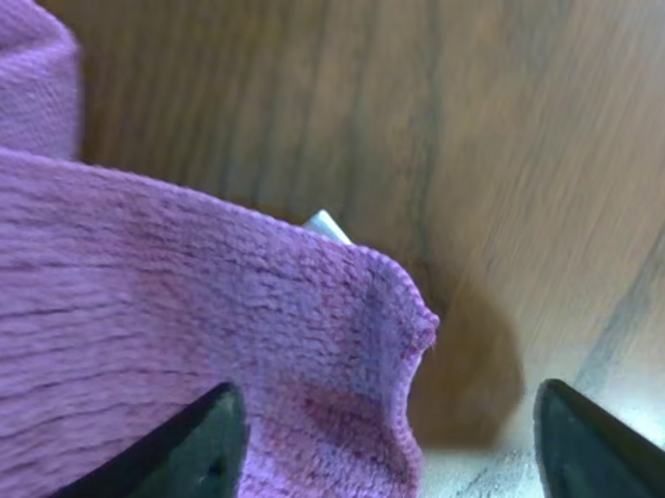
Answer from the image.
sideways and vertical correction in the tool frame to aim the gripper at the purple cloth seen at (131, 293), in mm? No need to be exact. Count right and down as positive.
-51, -25
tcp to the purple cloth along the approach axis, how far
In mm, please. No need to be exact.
8
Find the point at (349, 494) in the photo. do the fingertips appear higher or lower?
higher
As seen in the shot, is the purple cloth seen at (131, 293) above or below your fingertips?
above
